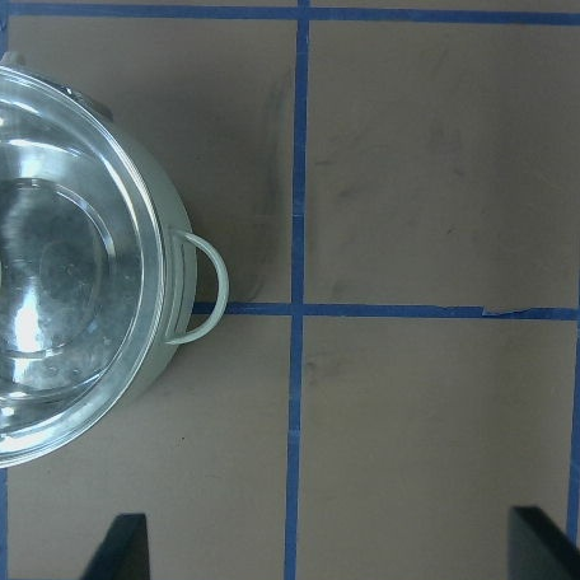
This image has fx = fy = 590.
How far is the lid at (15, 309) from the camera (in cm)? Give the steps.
Actual size: about 23.4 cm
Edge pixels: (15, 70), (15, 462)
Size in pixels = 462 - 70 = 392 px
Distance = focal length * actual size / size in pixels = 590 * 23.4 / 392 = 35.2 cm
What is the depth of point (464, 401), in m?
0.488
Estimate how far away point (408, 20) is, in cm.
47.1
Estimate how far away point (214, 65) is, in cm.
47.2
